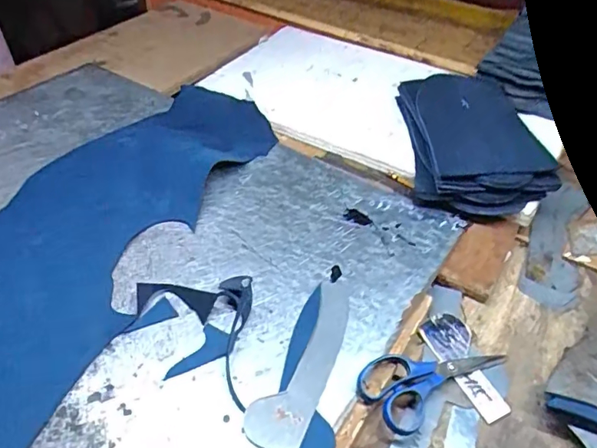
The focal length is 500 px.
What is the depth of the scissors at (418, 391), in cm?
51.1
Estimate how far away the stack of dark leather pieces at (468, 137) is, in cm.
74.2
